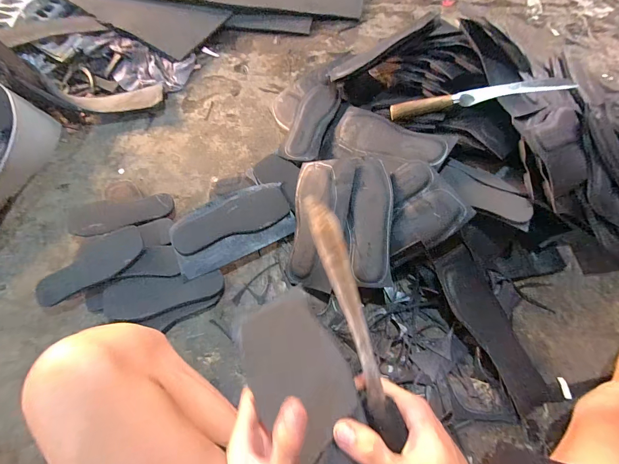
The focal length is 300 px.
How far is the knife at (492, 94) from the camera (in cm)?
65.3
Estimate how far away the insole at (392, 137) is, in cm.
69.8
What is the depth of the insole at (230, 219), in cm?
66.8
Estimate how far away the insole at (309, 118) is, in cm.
77.4
